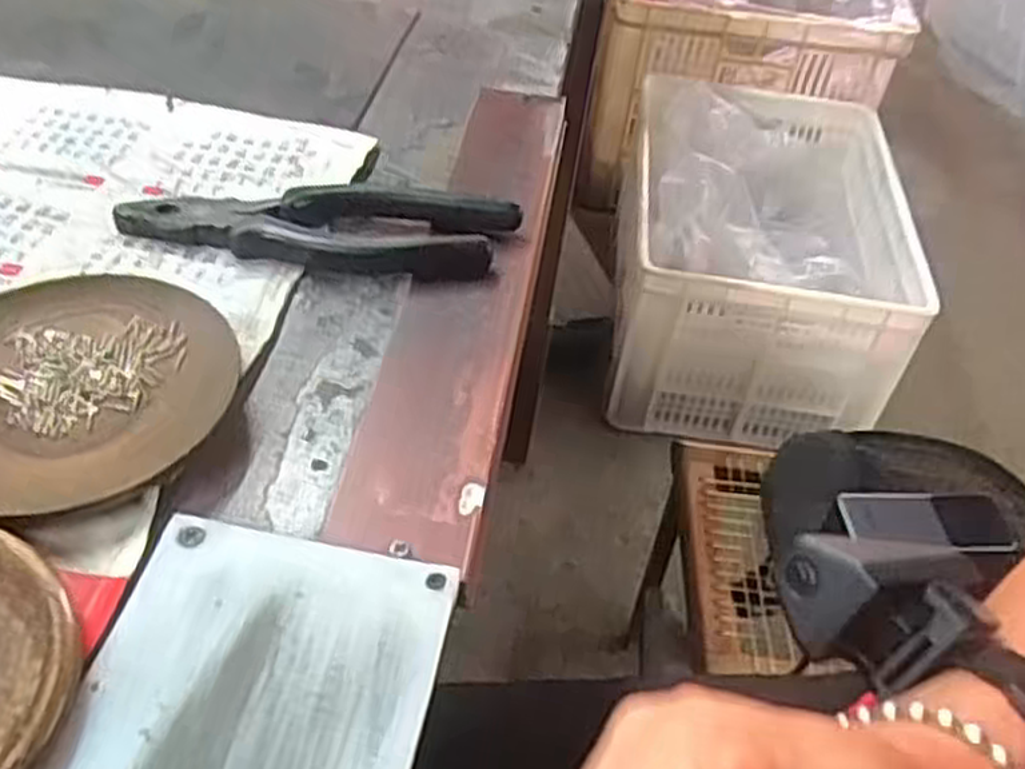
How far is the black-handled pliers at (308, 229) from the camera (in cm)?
42.8
